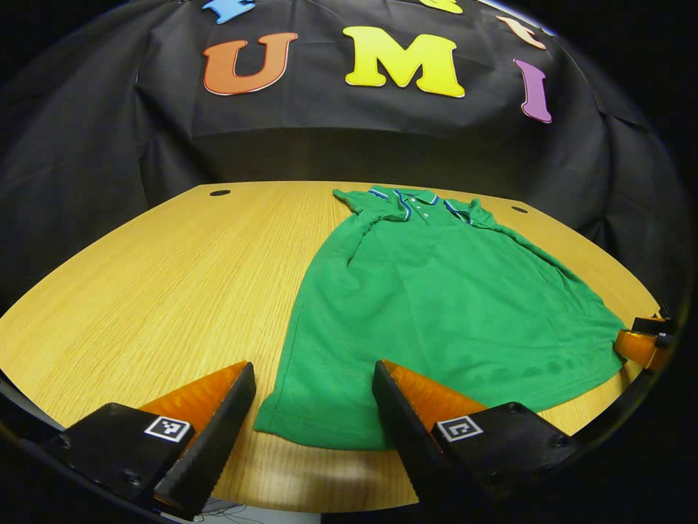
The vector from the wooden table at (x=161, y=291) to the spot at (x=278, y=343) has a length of 154 millimeters.
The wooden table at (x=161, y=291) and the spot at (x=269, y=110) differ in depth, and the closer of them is the wooden table at (x=161, y=291).
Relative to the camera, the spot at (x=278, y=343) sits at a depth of 164 millimeters.
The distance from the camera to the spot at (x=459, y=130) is 512 millimeters.
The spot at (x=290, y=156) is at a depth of 572 millimeters.
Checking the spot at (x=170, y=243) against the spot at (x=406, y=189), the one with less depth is the spot at (x=170, y=243).
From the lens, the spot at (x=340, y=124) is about 523 millimeters away.
